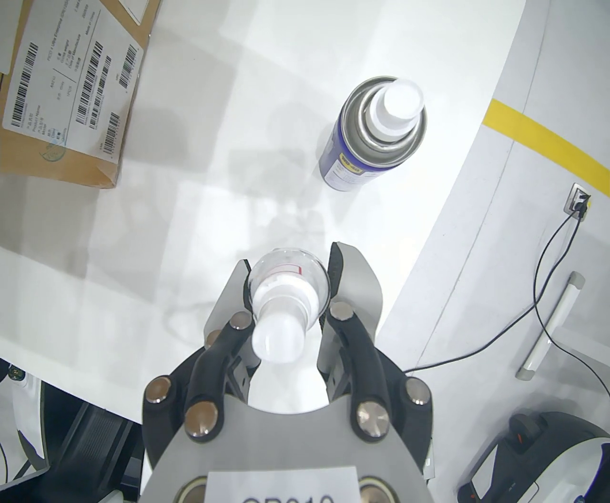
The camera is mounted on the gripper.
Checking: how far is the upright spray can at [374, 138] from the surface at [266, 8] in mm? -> 191mm
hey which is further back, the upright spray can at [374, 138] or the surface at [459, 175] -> the surface at [459, 175]
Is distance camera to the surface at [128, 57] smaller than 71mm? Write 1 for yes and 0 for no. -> 0
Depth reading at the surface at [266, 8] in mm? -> 187mm
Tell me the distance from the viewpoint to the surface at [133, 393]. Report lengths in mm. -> 241mm
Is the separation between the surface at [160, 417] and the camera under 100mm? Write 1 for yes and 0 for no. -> 1
